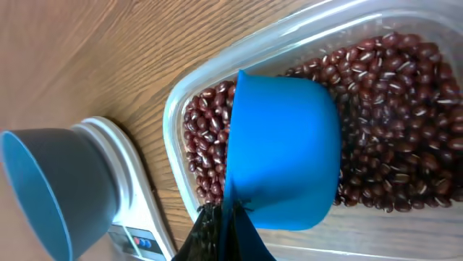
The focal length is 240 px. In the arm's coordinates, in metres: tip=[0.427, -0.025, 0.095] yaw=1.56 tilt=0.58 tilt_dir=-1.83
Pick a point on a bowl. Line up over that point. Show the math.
Bowl: at (58, 180)
Going straight down, the gripper lands at: (302, 142)
Gap right in the picture ≈ -0.197 m
Gap up in the picture ≈ -0.049 m
Picture right, in the arm's axes = (cos(yaw), sin(yaw)) = (cos(1.56), sin(1.56)) = (0.011, 1.000)
Picture up, in the arm's axes = (-sin(yaw), cos(yaw)) = (-1.000, 0.011)
Move = gap right × picture right + gap up × picture up = -0.197 × (0.011, 1.000) + (-0.049) × (-1.000, 0.011) = (0.047, -0.198) m
Goal = tip + move = (0.427, -0.025) + (0.047, -0.198) = (0.474, -0.223) m
Length of the move = √(0.047² + (-0.198)²) = 0.204 m
Lined up before moving (within 0.02 m)? 0.204 ≥ 0.02, so no
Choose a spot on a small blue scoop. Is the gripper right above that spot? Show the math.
Small blue scoop: at (285, 145)
Going straight down, the gripper lands at: (302, 142)
Gap right in the picture ≈ 0.014 m, ignoring height (the point only appears left of the landing spot because of the viewpoint)
Gap up in the picture ≈ 0.025 m
Picture right, in the arm's axes = (cos(yaw), sin(yaw)) = (cos(1.56), sin(1.56)) = (0.011, 1.000)
Picture up, in the arm's axes = (-sin(yaw), cos(yaw)) = (-1.000, 0.011)
Move = gap right × picture right + gap up × picture up = 0.014 × (0.011, 1.000) + 0.025 × (-1.000, 0.011) = (-0.025, 0.014) m
Goal = tip + move = (0.427, -0.025) + (-0.025, 0.014) = (0.402, -0.011) m
Length of the move = √((-0.025)² + 0.014²) = 0.029 m
Lined up (within 0.02 m)? 0.029 ≥ 0.02, so no
